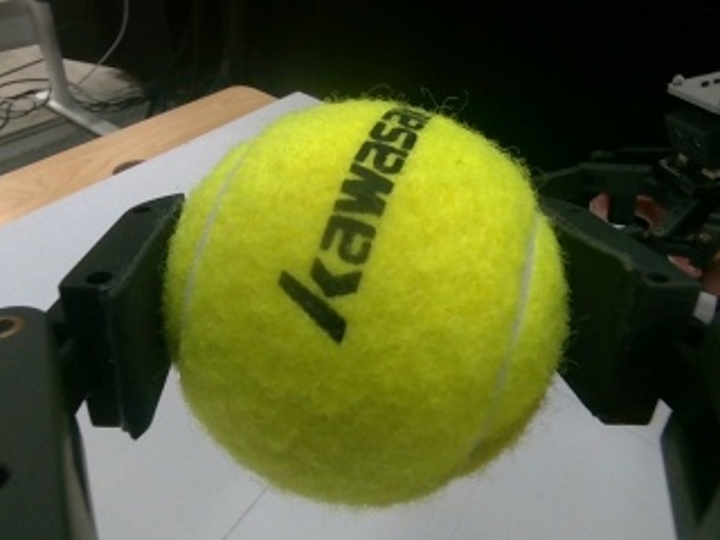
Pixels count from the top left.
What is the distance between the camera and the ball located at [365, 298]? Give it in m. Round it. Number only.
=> 0.07
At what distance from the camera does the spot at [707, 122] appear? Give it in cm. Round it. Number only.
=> 32
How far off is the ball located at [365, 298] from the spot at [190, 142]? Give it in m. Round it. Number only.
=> 0.49
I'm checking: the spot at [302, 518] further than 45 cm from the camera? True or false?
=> False
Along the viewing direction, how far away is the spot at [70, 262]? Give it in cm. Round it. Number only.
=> 35
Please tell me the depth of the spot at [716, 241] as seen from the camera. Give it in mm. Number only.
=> 312
